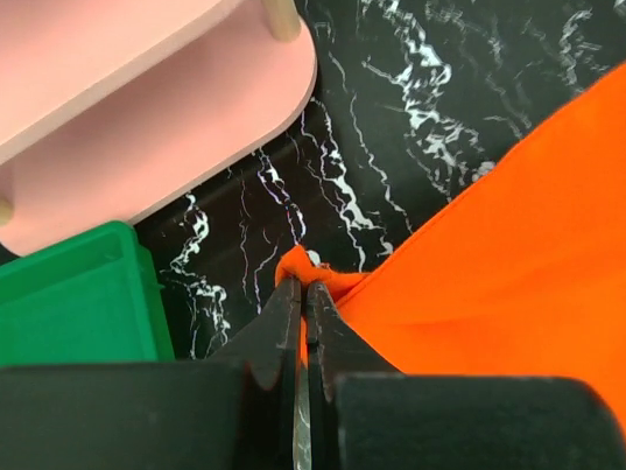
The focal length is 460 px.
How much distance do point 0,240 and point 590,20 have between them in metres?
0.638

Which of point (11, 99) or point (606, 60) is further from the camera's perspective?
point (606, 60)

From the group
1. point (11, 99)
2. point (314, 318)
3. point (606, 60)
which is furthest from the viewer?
point (606, 60)

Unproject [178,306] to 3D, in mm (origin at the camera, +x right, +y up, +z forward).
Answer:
(-133, -70, 450)

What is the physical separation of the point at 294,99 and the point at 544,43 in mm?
252

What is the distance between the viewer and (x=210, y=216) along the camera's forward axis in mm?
467

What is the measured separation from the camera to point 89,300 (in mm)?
467

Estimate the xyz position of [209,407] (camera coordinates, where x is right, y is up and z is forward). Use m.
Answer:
(-0.008, -0.013, 0.034)

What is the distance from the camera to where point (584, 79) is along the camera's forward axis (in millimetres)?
427

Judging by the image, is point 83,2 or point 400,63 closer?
point 83,2

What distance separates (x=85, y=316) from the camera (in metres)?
0.464

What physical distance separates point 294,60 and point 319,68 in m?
0.036

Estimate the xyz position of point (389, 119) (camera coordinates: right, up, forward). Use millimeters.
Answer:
(77, 115, 455)

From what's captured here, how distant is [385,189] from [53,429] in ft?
1.378

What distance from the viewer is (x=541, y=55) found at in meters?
0.440

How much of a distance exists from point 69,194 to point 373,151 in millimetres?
318

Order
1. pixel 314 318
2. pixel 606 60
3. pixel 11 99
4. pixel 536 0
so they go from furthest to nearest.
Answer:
pixel 536 0 > pixel 606 60 > pixel 11 99 > pixel 314 318

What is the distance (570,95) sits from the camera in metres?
0.425

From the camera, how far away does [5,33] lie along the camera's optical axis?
12.29 inches

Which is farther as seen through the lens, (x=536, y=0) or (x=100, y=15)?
(x=536, y=0)

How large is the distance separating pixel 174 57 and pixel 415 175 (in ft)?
0.939

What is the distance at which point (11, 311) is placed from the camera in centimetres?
48.1

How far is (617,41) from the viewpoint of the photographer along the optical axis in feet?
1.408
